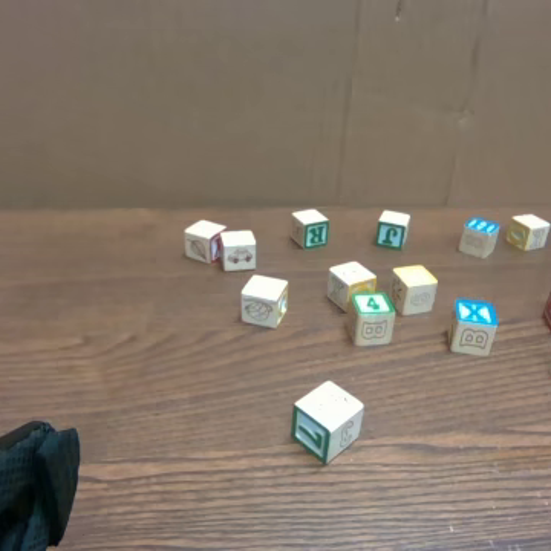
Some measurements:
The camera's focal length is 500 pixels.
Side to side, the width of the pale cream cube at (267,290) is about 3.6 cm.
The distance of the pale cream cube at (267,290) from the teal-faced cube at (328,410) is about 13.6 cm.
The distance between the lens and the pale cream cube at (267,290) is 39.9 cm.
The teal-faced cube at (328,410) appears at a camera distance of 29.0 cm.
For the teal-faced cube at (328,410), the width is 4.2 cm.
